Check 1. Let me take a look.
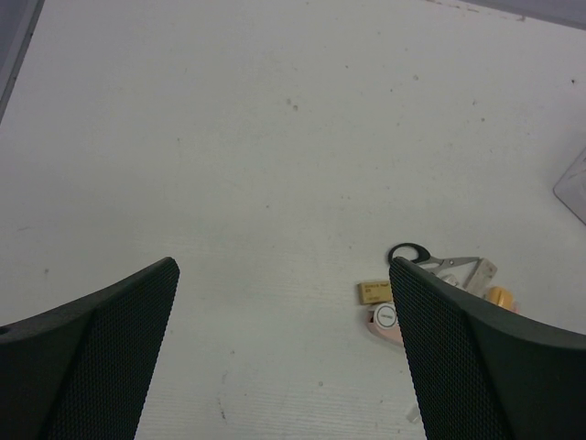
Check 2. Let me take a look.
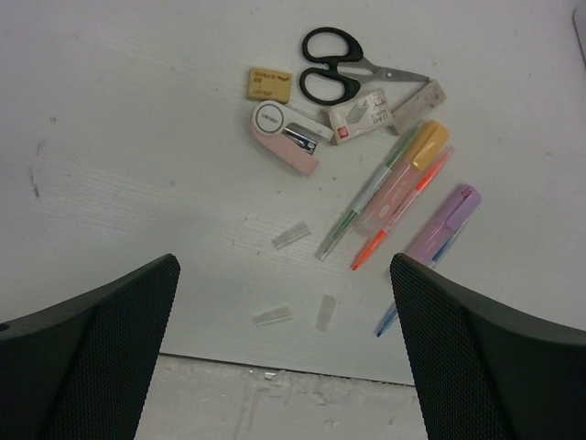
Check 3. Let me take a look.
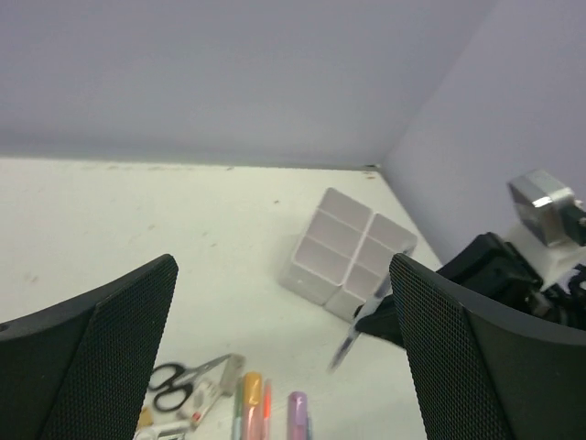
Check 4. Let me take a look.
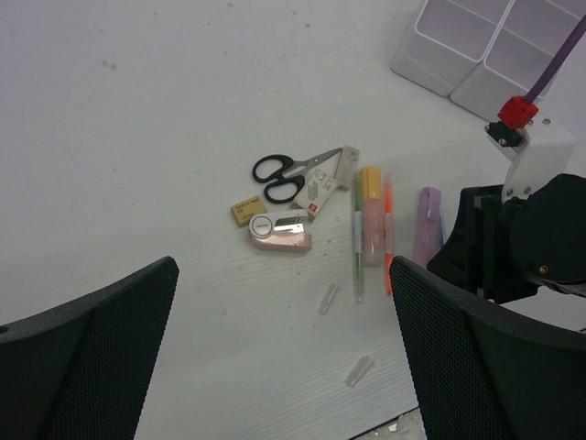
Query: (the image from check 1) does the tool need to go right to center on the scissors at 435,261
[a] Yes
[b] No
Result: [a]
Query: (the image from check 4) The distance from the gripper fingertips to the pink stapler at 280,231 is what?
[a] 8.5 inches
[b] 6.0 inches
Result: [a]
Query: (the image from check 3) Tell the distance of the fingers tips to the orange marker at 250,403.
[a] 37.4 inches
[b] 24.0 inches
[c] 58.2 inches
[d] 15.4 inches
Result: [d]
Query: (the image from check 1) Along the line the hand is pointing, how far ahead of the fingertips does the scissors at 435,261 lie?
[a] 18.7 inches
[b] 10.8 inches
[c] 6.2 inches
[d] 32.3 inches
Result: [c]
